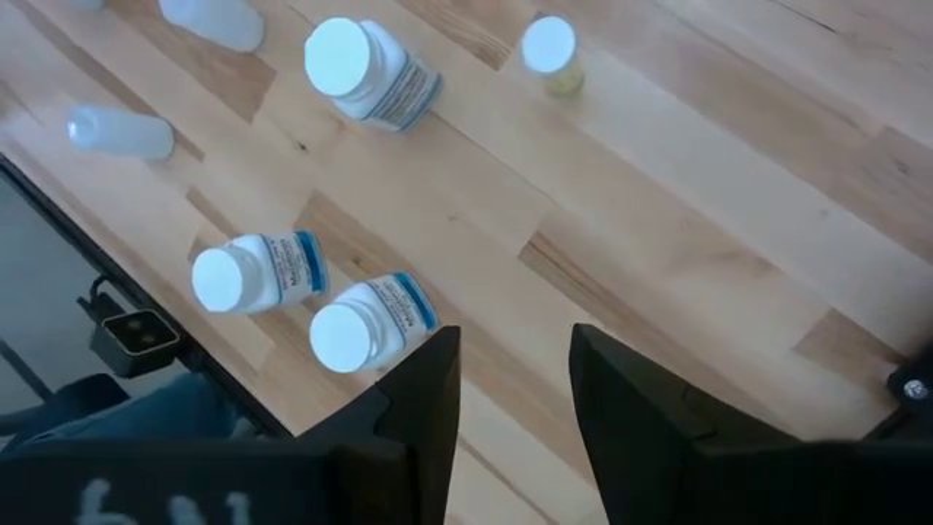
Someone behind the camera has a finger on the small medicine bottle at column 376, row 80. Should I tell them to slide it right or left to reach the white cap at column 548, row 41?
a) left b) right
-> b
Pulling a string tight with the white cap at column 548, row 41 as the anchor and the small medicine bottle at column 376, row 80 as the far end, which way does it stretch in the image, left or right?
a) left b) right
-> a
